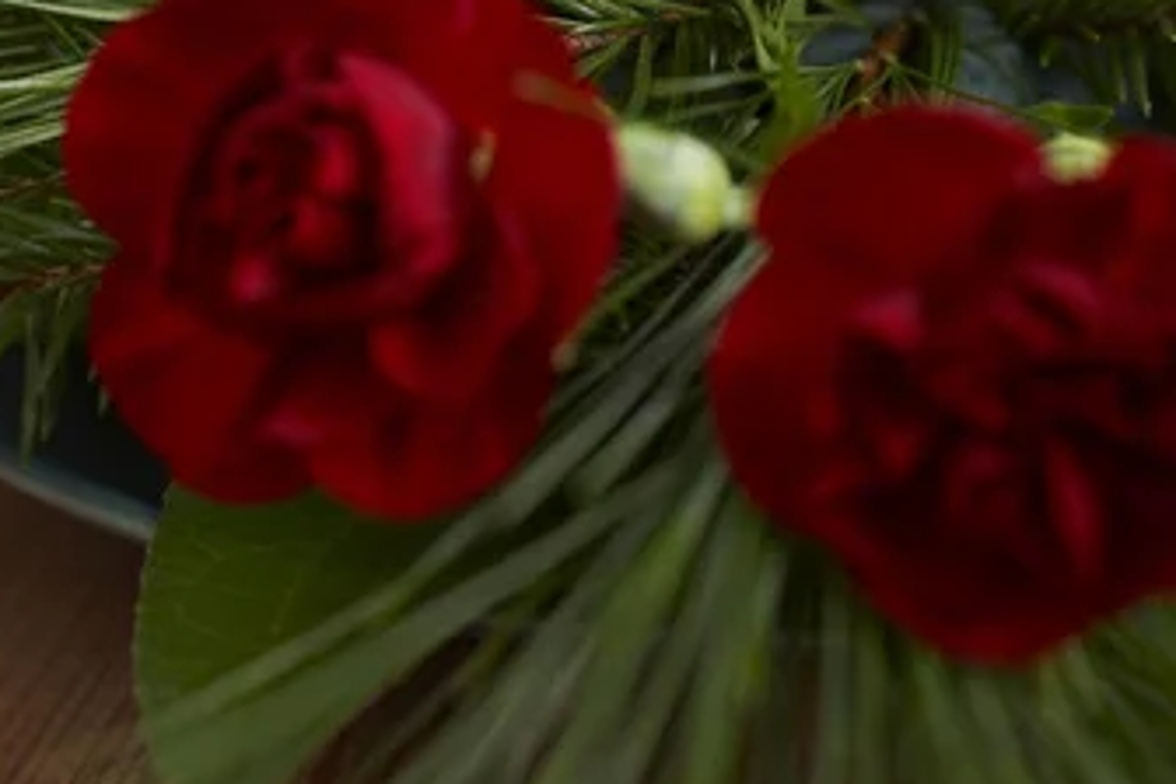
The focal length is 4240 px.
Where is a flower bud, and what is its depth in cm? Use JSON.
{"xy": [680, 183], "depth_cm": 34.0}
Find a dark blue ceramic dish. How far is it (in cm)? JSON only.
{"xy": [57, 463], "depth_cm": 41.1}
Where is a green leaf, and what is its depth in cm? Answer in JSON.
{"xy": [239, 624], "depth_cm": 35.5}
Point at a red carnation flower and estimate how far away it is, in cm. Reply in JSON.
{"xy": [341, 201], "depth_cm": 33.4}
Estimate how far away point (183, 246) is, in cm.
34.0
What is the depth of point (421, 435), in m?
0.342
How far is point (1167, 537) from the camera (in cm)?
32.6
